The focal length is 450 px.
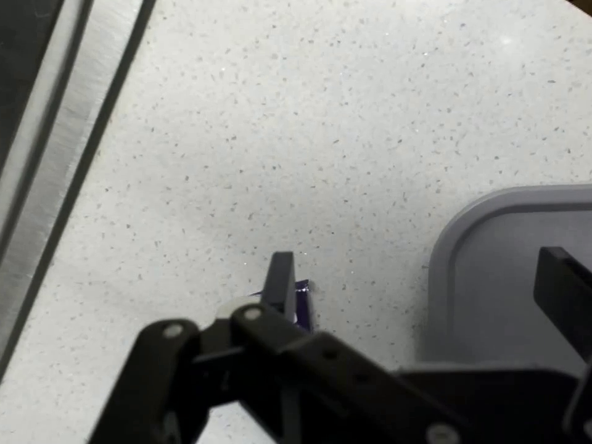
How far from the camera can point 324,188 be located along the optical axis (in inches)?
11.56

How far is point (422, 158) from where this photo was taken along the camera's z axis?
281 millimetres

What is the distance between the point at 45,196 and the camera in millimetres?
312

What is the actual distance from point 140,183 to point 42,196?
6.6cm

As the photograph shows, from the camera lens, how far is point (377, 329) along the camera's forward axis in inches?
12.60

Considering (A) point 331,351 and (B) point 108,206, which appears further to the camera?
(B) point 108,206

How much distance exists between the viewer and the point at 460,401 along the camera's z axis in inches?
3.26

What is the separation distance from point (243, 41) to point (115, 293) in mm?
195

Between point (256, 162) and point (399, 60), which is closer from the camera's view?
point (399, 60)

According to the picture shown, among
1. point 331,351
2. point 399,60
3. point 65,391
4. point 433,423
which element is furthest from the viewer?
point 65,391

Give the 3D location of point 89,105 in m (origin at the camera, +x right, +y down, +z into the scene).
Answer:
(-0.128, -0.073, 0.291)

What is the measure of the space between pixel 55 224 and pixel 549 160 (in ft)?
1.076

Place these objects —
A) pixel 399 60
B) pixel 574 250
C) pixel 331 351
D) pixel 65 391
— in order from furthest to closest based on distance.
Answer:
pixel 65 391 > pixel 574 250 > pixel 399 60 > pixel 331 351

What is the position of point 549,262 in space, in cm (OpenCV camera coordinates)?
(8.6, 1.4, 14.7)

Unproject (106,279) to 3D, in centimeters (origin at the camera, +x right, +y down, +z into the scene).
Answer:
(-13.2, 4.0, 32.8)

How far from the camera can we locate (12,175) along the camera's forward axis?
1.033ft

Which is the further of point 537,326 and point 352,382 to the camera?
point 537,326

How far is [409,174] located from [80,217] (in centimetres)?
22.2

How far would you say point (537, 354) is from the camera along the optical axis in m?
0.311

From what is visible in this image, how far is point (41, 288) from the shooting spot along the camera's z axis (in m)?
0.335

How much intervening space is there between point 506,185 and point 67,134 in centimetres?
28.3

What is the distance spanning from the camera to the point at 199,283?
1.059 ft

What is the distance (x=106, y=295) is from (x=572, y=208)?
1.054 feet
